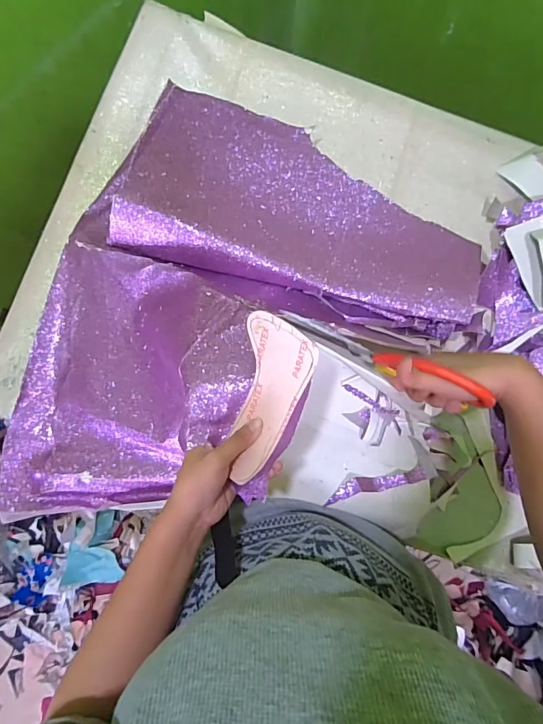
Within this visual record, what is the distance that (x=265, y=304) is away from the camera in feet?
1.586

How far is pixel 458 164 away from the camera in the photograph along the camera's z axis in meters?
0.609

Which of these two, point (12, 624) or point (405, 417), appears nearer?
point (405, 417)

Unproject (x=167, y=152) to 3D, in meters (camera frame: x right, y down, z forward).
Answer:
(-0.125, -0.253, 0.498)

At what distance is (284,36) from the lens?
4.017 feet

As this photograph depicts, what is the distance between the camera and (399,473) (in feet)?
1.671

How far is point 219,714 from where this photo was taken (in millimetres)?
213

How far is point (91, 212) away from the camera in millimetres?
537

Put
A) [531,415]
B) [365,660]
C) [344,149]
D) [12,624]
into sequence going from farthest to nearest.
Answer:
1. [12,624]
2. [344,149]
3. [531,415]
4. [365,660]

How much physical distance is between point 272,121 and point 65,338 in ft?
1.278

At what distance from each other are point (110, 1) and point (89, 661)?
3.182ft

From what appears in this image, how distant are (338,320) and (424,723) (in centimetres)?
39.3

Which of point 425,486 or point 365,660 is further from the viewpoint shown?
point 425,486

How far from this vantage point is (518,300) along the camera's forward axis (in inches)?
21.75

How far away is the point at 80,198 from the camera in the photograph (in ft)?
1.797

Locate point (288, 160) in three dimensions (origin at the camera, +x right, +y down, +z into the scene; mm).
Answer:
(22, -261, 536)

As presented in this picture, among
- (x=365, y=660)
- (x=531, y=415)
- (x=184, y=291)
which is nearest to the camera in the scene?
(x=365, y=660)

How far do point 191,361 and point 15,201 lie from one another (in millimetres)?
704

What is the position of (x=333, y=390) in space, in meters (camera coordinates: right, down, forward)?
(0.082, 0.037, 0.544)

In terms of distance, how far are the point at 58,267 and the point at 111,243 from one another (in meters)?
0.087

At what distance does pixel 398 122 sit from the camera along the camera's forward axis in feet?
1.974

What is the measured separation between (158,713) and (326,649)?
0.328 feet

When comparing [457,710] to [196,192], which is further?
[196,192]
